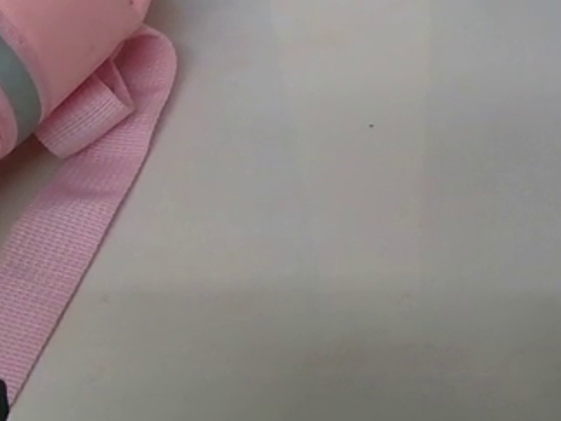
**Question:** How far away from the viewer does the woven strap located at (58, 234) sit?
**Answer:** 19.9 centimetres

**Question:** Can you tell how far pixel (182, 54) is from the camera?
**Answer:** 23.9 centimetres

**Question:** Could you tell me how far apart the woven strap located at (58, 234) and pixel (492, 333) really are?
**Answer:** 12.2 centimetres

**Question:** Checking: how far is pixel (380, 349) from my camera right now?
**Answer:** 16.5 centimetres

